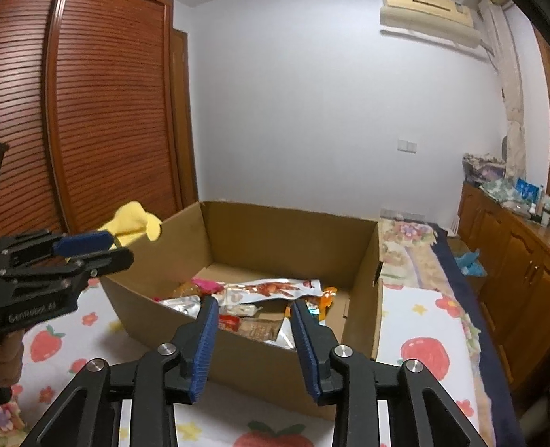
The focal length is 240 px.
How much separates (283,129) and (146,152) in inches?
49.07

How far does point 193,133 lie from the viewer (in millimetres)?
2202

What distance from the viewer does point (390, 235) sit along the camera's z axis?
3.869ft

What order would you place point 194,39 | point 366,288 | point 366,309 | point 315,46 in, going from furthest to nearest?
point 194,39 > point 315,46 > point 366,288 > point 366,309

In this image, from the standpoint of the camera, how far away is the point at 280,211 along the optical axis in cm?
37.7

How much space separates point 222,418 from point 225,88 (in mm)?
2300

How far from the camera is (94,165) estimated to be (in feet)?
2.488

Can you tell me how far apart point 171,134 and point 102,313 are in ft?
3.646

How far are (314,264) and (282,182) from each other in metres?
1.827

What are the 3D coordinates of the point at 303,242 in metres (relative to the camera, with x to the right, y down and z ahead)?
(0.045, 0.029, 0.380)

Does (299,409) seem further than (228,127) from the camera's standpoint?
No

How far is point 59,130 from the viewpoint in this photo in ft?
1.851

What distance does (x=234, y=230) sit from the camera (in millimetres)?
418

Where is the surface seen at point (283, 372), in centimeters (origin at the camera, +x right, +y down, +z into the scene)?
(0.8, 11.4, 16.2)

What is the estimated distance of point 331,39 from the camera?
5.048 feet

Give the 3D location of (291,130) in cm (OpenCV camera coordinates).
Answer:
(14.6, -78.4, 195.5)

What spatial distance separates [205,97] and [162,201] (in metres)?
1.355

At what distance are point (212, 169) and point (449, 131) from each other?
2226 millimetres

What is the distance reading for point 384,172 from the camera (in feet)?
6.111

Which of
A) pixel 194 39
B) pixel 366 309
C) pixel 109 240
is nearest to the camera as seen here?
pixel 109 240

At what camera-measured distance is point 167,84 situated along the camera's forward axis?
1.064 m

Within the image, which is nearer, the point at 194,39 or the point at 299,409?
the point at 299,409

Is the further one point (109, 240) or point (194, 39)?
point (194, 39)
